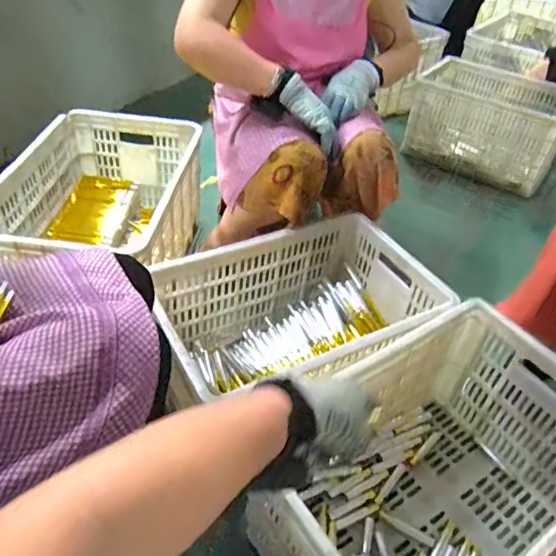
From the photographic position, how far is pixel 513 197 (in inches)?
58.16

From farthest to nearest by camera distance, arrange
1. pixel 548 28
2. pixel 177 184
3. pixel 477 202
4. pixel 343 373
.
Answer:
1. pixel 548 28
2. pixel 477 202
3. pixel 177 184
4. pixel 343 373

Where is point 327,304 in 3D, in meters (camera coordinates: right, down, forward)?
(0.097, 0.051, 0.996)

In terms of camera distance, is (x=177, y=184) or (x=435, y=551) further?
(x=177, y=184)

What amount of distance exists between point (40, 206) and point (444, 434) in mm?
938

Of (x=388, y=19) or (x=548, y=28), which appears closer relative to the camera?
(x=388, y=19)

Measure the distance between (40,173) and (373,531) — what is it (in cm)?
94.0

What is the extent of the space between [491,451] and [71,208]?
1.07 m

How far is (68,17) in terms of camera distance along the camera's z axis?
1.51m

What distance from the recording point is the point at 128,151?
1192 millimetres

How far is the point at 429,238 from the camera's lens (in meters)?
1.65

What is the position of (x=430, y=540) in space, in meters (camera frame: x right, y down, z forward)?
(0.225, 0.389, 0.767)

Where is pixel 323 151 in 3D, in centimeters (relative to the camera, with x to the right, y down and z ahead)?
(8.3, -22.9, 90.7)

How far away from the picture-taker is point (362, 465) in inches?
32.93

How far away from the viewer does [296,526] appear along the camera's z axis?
571 mm

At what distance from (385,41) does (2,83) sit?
46.54 inches

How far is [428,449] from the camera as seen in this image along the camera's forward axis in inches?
34.51

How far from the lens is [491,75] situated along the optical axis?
1.55 metres

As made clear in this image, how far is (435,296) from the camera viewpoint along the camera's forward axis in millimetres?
846

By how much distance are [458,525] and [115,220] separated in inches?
37.39

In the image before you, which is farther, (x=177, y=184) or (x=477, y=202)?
(x=477, y=202)

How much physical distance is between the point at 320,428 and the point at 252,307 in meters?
0.59

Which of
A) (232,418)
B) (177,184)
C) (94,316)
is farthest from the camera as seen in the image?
(177,184)
